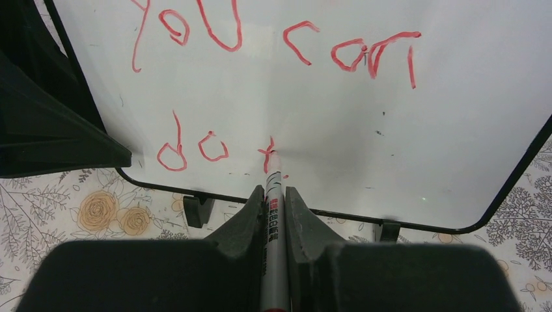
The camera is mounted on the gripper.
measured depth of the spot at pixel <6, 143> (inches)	6.7
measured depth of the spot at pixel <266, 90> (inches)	6.9
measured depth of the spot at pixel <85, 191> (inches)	10.9
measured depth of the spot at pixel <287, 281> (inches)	3.4
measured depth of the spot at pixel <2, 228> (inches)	10.6
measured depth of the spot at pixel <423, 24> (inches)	5.5
